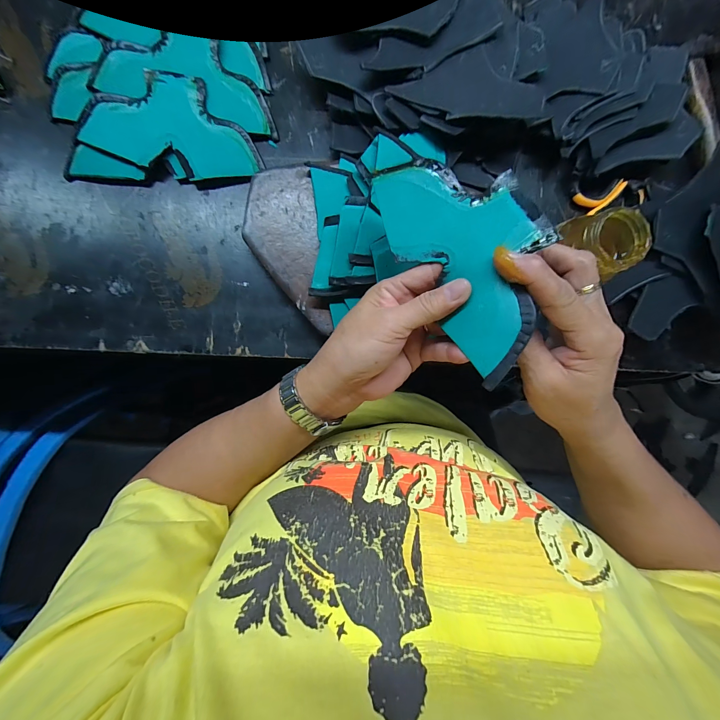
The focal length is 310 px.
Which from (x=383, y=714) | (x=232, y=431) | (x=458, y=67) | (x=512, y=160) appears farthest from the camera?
(x=512, y=160)

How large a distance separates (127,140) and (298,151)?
0.159 meters

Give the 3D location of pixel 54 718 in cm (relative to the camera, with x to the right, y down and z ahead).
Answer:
(-12.0, 14.1, 12.1)

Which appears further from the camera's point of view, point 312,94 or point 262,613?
point 312,94

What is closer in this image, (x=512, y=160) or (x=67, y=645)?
(x=67, y=645)

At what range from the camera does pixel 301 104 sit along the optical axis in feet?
1.077

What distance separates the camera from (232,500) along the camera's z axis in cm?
26.1

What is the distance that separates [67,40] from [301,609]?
508 millimetres

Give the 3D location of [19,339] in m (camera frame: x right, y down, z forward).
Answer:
(-0.331, -0.020, 0.301)

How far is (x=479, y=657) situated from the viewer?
0.135 m

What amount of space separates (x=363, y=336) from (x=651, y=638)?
213mm

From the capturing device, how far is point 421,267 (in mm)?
220

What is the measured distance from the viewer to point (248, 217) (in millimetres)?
303

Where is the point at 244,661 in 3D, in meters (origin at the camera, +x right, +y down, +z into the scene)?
(-0.049, 0.127, 0.130)

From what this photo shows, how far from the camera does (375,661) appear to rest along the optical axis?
0.438 ft

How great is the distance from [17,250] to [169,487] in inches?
11.11

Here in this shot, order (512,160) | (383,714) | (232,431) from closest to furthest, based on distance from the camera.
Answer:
(383,714) → (232,431) → (512,160)

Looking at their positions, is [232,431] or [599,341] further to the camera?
[232,431]

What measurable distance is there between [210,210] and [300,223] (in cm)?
9.6

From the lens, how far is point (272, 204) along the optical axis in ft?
0.998

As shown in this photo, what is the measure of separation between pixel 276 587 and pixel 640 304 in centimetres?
43.4

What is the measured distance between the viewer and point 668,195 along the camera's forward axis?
33.1cm

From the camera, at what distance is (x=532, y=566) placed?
0.173 m
